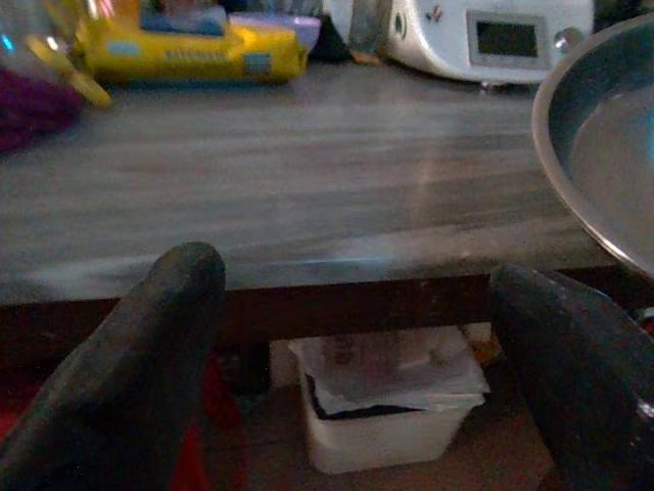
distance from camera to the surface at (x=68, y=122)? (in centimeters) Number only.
30.1

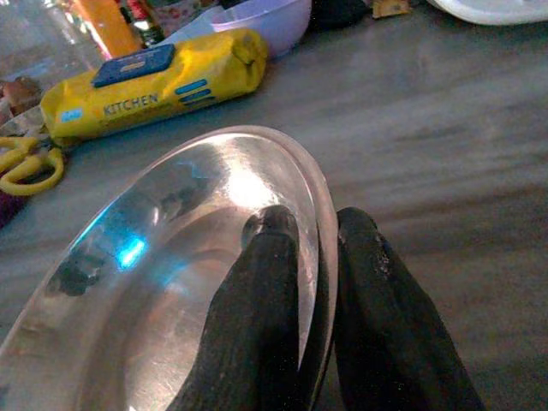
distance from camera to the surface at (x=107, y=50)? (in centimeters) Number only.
45.2

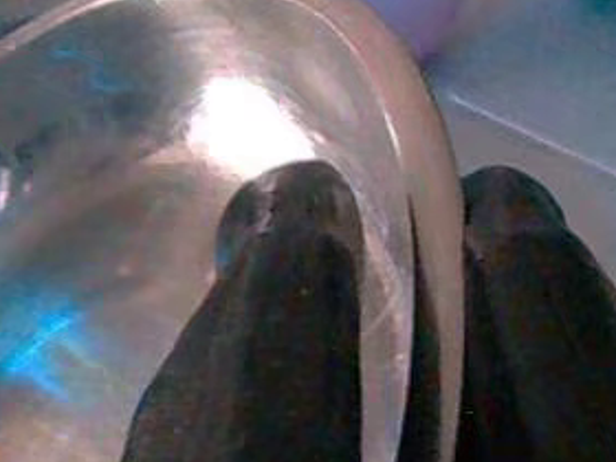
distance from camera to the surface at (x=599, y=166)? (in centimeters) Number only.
25.0

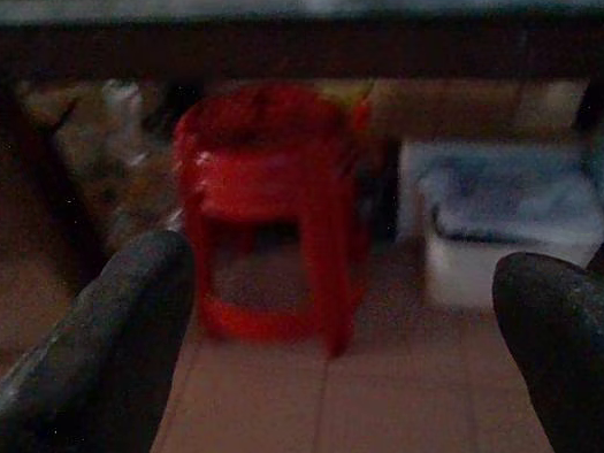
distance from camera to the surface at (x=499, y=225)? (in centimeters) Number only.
84.8

